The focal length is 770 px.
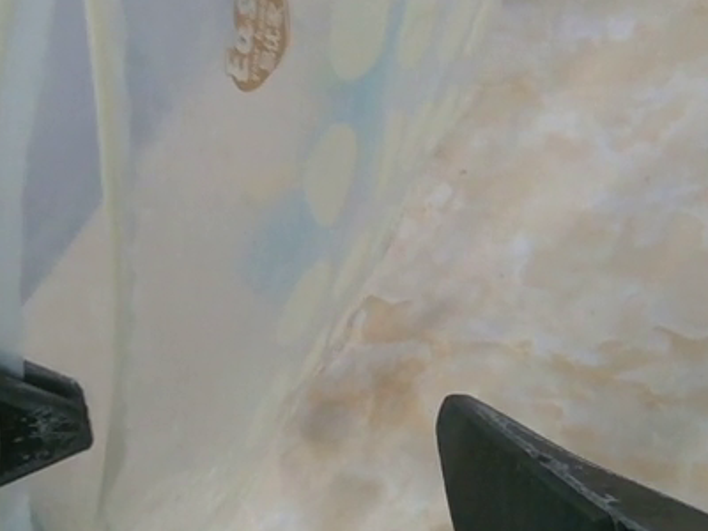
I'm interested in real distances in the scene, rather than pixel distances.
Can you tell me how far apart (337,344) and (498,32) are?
21.9 cm

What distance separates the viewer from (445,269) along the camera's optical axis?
1.385ft

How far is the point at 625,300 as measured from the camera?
0.36 m

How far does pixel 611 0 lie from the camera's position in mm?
461

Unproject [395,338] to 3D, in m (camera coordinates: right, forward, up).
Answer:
(0.021, 0.414, -0.039)

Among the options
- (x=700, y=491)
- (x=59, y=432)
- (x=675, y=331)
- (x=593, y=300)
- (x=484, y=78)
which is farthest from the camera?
(x=484, y=78)

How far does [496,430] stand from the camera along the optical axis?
0.404ft

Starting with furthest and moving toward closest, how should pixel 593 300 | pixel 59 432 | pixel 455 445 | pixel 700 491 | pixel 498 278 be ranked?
pixel 498 278 → pixel 593 300 → pixel 700 491 → pixel 59 432 → pixel 455 445

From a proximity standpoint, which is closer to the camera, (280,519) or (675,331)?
(675,331)

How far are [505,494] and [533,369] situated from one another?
0.26m

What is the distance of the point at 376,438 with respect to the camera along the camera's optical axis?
0.39 meters

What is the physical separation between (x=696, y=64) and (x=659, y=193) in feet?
0.25

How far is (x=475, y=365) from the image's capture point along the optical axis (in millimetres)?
384

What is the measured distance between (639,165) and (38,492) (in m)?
0.32

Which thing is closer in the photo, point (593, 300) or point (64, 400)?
point (64, 400)

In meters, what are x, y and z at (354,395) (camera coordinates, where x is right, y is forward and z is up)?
(-0.001, 0.409, -0.069)

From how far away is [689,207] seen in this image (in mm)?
372

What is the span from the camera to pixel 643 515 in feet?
0.30

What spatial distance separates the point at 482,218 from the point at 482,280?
39 millimetres

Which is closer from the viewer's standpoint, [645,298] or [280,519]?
[645,298]

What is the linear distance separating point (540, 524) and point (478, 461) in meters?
0.03

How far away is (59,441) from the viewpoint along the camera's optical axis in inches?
6.92

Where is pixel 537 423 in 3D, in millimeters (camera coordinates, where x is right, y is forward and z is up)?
(80, 354, -71)
